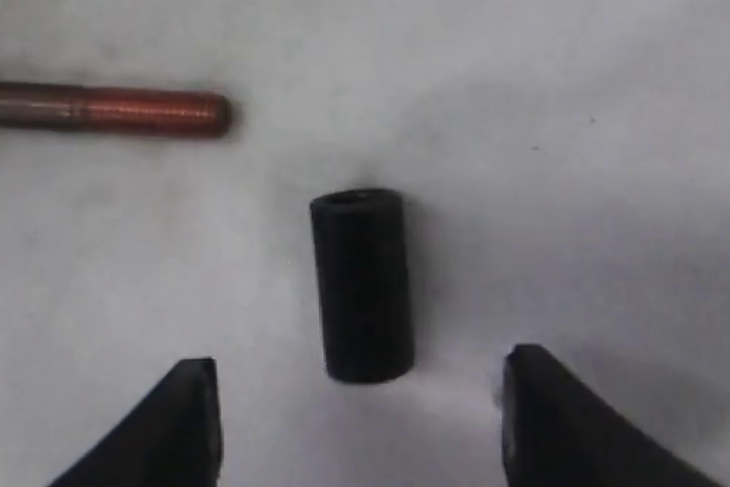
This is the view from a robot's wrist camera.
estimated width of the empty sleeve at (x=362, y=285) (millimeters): 17
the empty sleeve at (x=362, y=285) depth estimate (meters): 0.13
